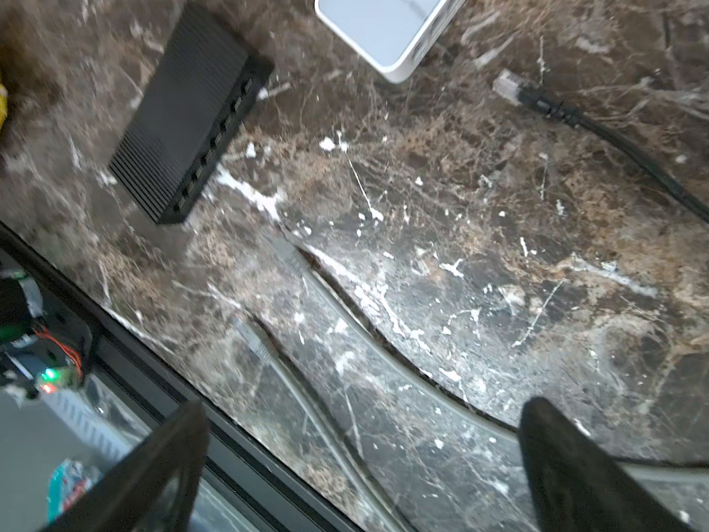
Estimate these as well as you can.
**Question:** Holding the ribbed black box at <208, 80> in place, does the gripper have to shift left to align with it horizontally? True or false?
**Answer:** True.

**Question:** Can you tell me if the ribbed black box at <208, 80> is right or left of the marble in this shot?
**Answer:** left

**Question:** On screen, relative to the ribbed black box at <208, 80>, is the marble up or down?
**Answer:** down

